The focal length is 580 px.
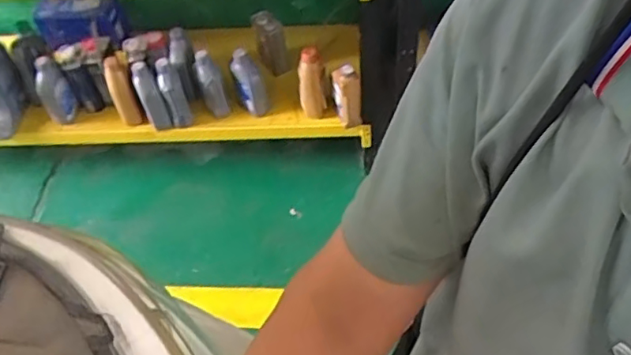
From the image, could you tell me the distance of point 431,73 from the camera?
1.070ft

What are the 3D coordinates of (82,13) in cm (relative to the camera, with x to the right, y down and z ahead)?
(-74.1, -52.0, 185.0)

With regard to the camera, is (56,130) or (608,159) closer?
(608,159)

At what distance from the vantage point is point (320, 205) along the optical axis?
6.030ft

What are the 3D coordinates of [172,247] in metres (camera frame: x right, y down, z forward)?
(-0.447, 0.220, 1.830)

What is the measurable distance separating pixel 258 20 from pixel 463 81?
1.580 meters

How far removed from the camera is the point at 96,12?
1.830m

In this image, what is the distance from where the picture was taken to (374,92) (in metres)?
1.655

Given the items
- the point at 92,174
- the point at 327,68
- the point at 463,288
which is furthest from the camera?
the point at 92,174

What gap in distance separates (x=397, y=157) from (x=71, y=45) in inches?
68.24

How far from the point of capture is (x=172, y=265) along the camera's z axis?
5.868ft

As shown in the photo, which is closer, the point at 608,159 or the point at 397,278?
the point at 608,159

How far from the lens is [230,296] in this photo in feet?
5.337

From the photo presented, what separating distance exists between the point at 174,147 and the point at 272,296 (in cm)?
58.9

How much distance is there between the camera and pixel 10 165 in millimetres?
1922

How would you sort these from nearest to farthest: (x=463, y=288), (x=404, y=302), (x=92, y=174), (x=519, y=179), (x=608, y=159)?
(x=608, y=159) → (x=519, y=179) → (x=463, y=288) → (x=404, y=302) → (x=92, y=174)

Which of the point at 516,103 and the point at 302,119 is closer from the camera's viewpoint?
the point at 516,103

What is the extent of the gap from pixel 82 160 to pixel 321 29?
88.9cm

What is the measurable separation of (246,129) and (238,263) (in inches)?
17.18

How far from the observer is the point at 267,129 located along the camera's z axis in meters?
1.793

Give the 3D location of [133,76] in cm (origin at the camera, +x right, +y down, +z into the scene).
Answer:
(-51.2, -28.5, 164.2)

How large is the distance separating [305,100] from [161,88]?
41.5 centimetres

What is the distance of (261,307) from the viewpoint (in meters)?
1.619
